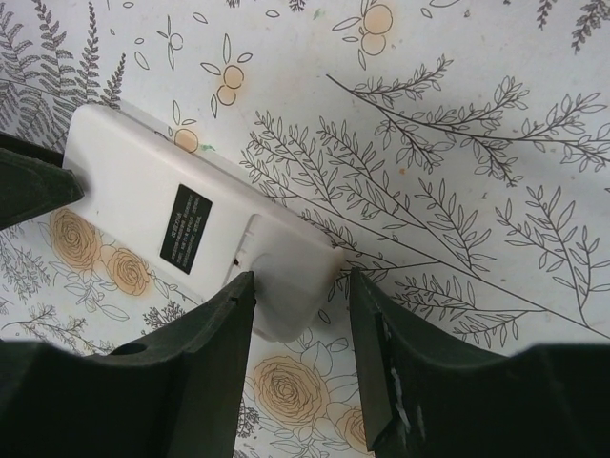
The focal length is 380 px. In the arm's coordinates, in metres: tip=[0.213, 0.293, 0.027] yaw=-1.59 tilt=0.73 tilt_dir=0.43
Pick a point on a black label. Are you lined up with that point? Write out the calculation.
Black label: at (192, 209)
Spot straight below the gripper: (301, 281)
Gap right in the picture ≈ -0.046 m
Gap up in the picture ≈ 0.027 m
Picture right, in the arm's axes = (cos(yaw), sin(yaw)) = (cos(-1.59), sin(-1.59)) = (-0.019, -1.000)
Picture up, in the arm's axes = (-sin(yaw), cos(yaw)) = (1.000, -0.019)
Move = gap right × picture right + gap up × picture up = -0.046 × (-0.019, -1.000) + 0.027 × (1.000, -0.019) = (0.028, 0.045) m
Goal = tip + move = (0.213, 0.293) + (0.028, 0.045) = (0.241, 0.338) m
Distance to move = √(0.028² + 0.045²) = 0.053 m
Lined up (within 0.02 m)? 0.053 ≥ 0.02, so no
